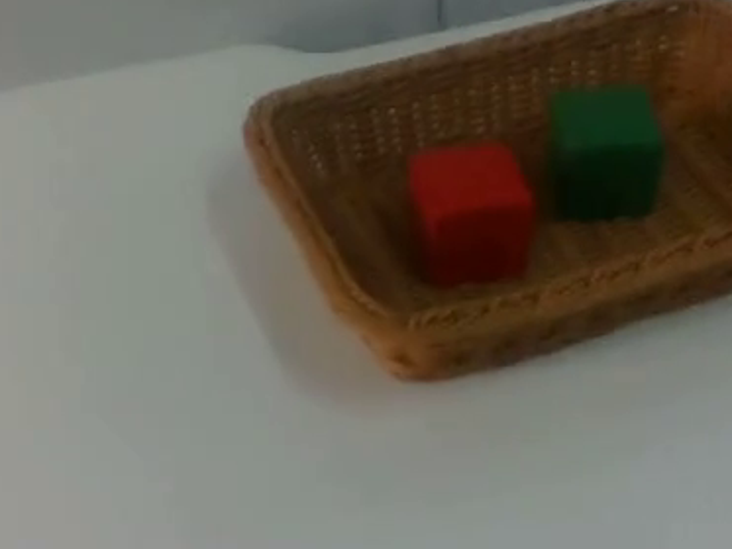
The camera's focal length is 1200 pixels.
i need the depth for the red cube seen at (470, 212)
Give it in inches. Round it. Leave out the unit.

22

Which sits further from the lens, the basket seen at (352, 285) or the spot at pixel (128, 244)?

spot at pixel (128, 244)

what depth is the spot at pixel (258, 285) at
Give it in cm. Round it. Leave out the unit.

62

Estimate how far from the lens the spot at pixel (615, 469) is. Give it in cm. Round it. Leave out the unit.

53

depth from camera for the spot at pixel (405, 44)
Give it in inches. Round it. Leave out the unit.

30

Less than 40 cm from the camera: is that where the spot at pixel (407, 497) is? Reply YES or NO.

NO

